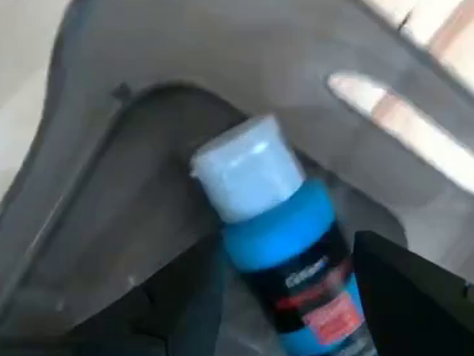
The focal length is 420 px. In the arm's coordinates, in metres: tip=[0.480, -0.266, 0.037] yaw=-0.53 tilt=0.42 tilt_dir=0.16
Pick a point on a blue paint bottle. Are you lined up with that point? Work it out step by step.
Blue paint bottle: at (279, 264)
Going straight down, the gripper lands at: (297, 246)
Error right in the picture ≈ -0.004 m
Error up in the picture ≈ -0.005 m
Picture right, in the arm's axes = (cos(yaw), sin(yaw)) = (cos(-0.53), sin(-0.53)) = (0.863, -0.506)
Picture up, in the arm's axes = (-sin(yaw), cos(yaw)) = (0.506, 0.863)
Move = error right · picture right + error up · picture up = -0.004 · (0.863, -0.506) + (-0.005) · (0.506, 0.863) = (-0.006, -0.002) m
Target = tip + move = (0.480, -0.266) + (-0.006, -0.002) = (0.474, -0.268) m
Length of the move = √((-0.006)² + (-0.002)²) = 0.006 m
Lined up (within 0.02 m)? 0.006 < 0.02, so yes
